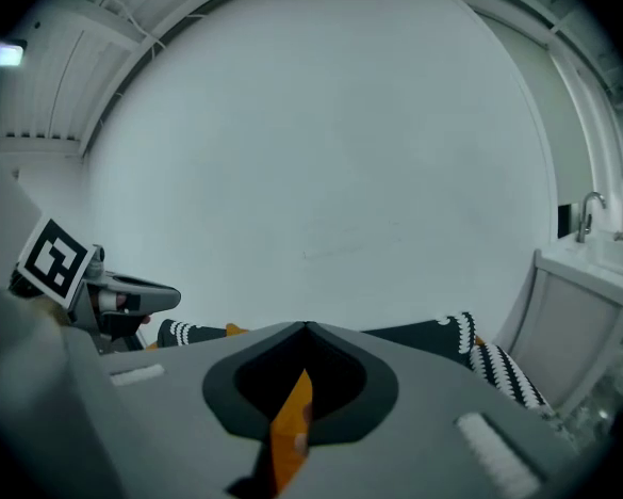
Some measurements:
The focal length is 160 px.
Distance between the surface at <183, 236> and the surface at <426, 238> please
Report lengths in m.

0.952 m

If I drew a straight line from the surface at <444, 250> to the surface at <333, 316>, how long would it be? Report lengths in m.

0.429 m

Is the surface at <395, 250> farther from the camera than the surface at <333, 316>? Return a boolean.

False

